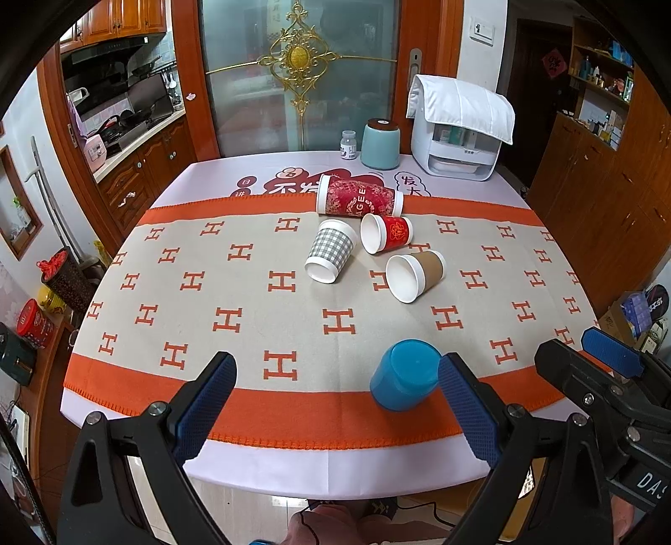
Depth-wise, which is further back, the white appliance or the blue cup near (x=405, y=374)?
The white appliance
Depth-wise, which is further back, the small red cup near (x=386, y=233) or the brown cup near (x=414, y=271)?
The small red cup
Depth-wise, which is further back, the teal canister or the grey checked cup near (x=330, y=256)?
The teal canister
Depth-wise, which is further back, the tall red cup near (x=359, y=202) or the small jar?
The small jar
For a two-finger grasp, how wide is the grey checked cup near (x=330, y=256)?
59 millimeters
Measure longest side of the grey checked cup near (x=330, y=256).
105 millimeters
